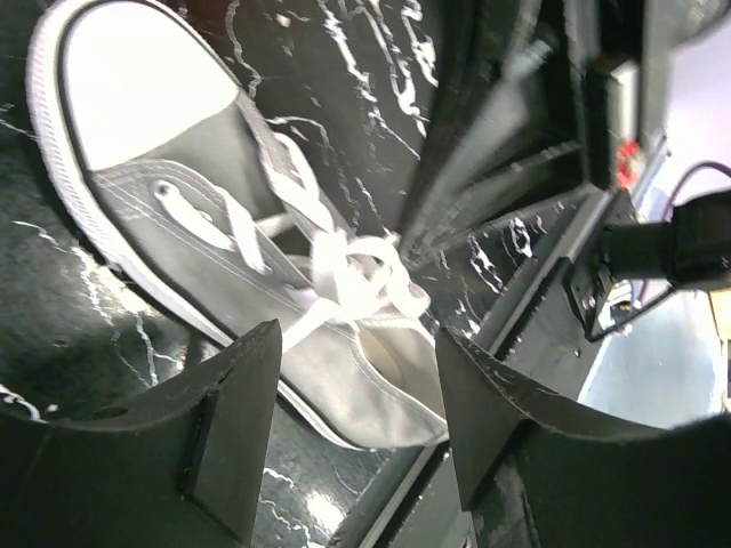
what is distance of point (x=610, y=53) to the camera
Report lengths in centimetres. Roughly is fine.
About 14 centimetres.
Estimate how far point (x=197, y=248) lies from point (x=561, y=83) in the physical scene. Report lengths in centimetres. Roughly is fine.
Best guess: 15 centimetres.
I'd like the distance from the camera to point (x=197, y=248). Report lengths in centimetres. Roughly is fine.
Around 18 centimetres.
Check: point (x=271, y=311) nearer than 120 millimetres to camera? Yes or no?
No
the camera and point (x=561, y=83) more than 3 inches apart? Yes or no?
Yes
